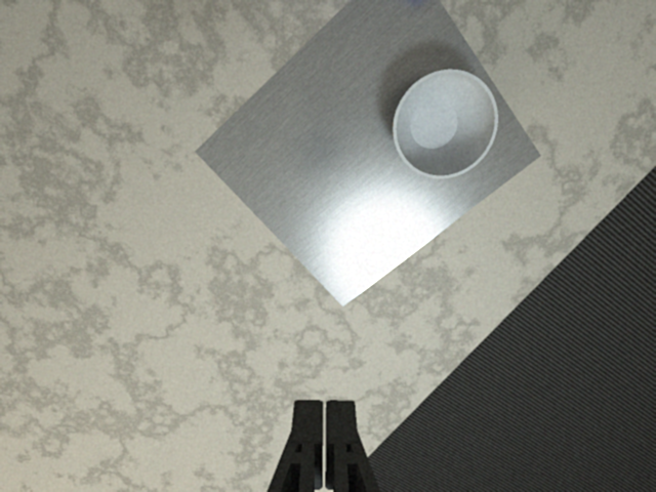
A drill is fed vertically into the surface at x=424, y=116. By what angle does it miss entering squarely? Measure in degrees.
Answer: 0
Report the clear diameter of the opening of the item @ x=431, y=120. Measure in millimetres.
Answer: 91
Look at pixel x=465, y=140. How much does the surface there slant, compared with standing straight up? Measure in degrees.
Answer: 36
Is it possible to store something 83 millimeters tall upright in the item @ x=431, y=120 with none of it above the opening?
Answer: nope
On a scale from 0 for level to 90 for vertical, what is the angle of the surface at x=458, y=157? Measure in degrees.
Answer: 60
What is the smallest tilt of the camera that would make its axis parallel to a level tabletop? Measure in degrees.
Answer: 70
